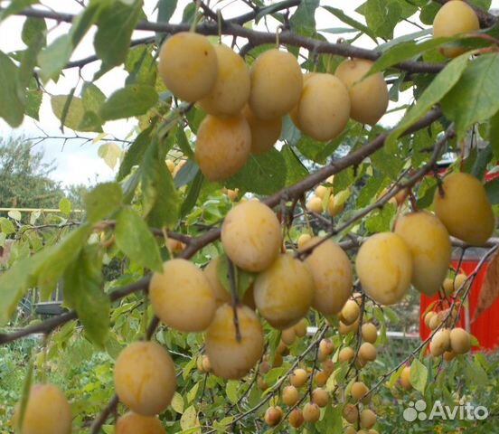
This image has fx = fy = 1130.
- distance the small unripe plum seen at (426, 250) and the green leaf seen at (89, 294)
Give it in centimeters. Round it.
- Somewhere around 17 centimeters.
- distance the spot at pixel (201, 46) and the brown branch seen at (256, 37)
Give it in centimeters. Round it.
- Somewhere around 10 centimeters.
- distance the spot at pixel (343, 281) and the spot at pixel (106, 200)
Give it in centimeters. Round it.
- Somewhere around 13 centimeters.
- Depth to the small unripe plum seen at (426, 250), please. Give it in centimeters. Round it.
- I'd estimate 56 centimeters.
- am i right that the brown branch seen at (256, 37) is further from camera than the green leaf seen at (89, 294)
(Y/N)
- Y
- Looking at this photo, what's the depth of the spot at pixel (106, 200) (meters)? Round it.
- Its depth is about 0.53 meters.
